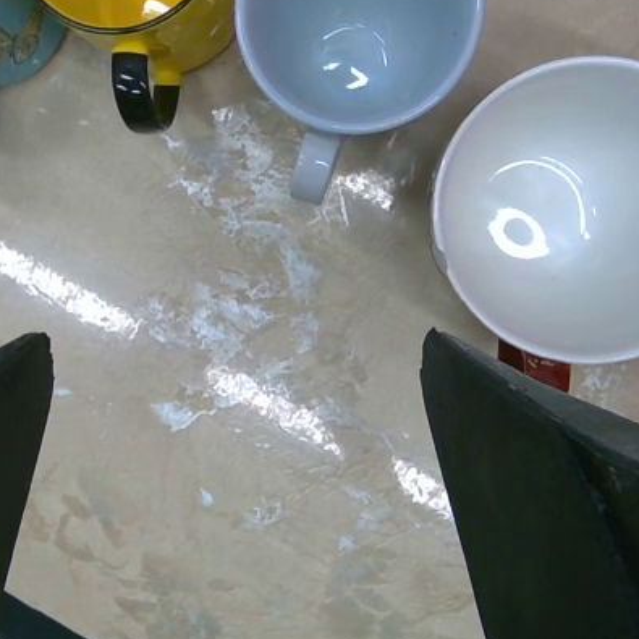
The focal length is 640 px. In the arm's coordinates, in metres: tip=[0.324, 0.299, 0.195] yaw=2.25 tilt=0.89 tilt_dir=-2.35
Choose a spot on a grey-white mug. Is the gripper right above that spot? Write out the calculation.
Grey-white mug: pixel (359, 0)
Where the gripper would land: (288, 306)
Offset right in the picture ≈ 0.034 m
Offset up in the picture ≈ 0.133 m
Picture right, in the arm's axes = (cos(yaw), sin(yaw)) = (cos(2.25), sin(2.25)) = (-0.628, 0.778)
Picture up, in the arm's axes = (-sin(yaw), cos(yaw)) = (-0.778, -0.628)
Move = offset right * picture right + offset up * picture up = 0.034 * (-0.628, 0.778) + 0.133 * (-0.778, -0.628) = (-0.125, -0.057) m
Goal = tip + move = (0.324, 0.299) + (-0.125, -0.057) = (0.199, 0.242) m
Length of the move = sqrt((-0.125)^2 + (-0.057)^2) = 0.137 m
Lined up (within 0.02 m)? 0.137 >= 0.02, so no
